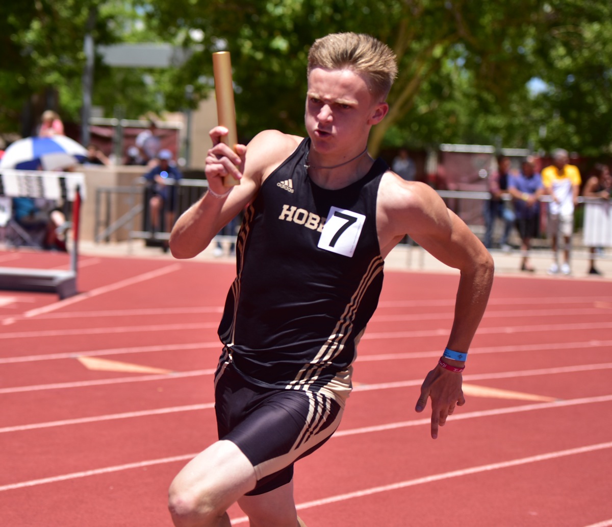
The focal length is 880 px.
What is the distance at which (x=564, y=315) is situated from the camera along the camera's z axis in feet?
38.4

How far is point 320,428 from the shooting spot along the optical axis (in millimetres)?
3021

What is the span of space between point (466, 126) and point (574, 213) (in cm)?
4051

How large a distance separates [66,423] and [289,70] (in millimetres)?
14394

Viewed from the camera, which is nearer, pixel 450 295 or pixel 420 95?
pixel 450 295

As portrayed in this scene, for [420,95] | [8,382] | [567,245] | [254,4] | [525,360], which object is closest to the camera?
[8,382]

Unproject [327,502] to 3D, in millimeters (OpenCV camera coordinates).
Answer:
(114, 1285, 4727)

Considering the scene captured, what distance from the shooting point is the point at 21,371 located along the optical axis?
7258 millimetres

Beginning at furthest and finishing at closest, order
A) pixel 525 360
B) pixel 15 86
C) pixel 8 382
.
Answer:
pixel 15 86 → pixel 525 360 → pixel 8 382

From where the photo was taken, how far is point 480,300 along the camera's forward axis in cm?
325

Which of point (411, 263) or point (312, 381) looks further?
point (411, 263)

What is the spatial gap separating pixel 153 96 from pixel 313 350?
47.2 metres

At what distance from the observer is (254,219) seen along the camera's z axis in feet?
10.1

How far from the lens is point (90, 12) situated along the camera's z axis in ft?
71.6

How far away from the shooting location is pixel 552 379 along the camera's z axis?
7953 millimetres

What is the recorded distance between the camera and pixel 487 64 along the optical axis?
20.8 metres

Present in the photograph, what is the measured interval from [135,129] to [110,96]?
2205 cm

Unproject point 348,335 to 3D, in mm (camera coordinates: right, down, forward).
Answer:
(149, 254, 3111)

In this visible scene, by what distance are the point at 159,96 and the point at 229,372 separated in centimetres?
4700

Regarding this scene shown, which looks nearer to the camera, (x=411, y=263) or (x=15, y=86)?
(x=411, y=263)

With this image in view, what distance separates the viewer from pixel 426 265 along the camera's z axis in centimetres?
1680

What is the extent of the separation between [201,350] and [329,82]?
229 inches

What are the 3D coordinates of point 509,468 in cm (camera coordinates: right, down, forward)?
(126, 126, 541)
